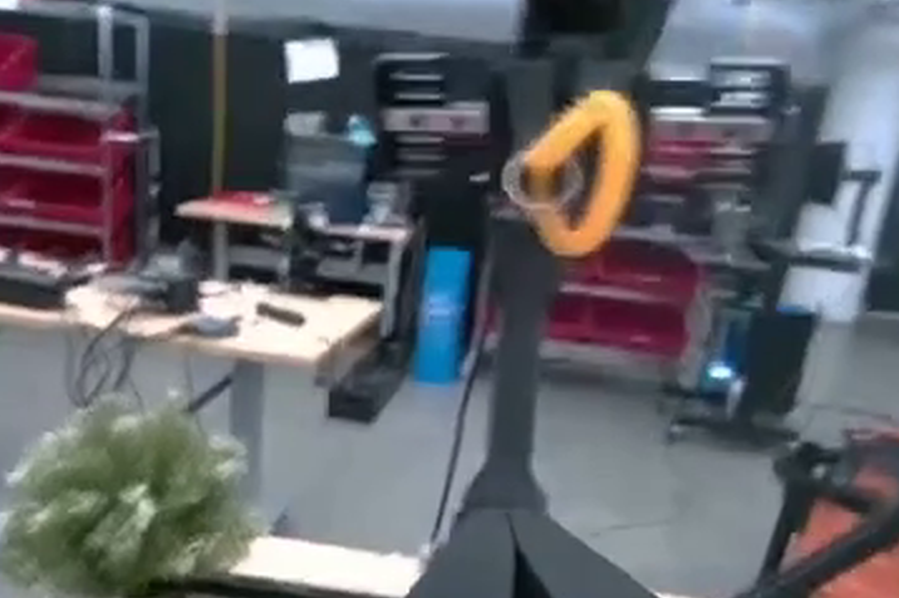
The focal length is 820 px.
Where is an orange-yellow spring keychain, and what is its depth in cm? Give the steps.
Position in the image: (543, 172)
Edges: (548, 129), (623, 213)
Apparent size = √((623 − 548)² + (213 − 129)²) = 113 px
Actual size ≈ 4.1 cm
Depth = focal length × actual size ÷ apparent size = 820 × 4.1 ÷ 113 = 29.8 cm
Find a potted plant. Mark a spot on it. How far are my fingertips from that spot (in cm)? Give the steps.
Where the fingertips would meet: at (511, 551), depth ≈ 11.0 cm
Potted plant: at (124, 523), depth ≈ 58.9 cm
Ahead = object depth − fingertip depth = 58.9 − 11.0 = 47.9 cm
Right of the fingertips ≈ -23.7 cm
Down from the fingertips ≈ 6.4 cm
Total distance = √(ahead² + right² + down²) = √(47.9² + (-23.7)² + 6.4²) = 53.8 cm
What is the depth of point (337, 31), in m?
4.700
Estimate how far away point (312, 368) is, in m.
1.943
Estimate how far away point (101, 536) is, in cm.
59.2
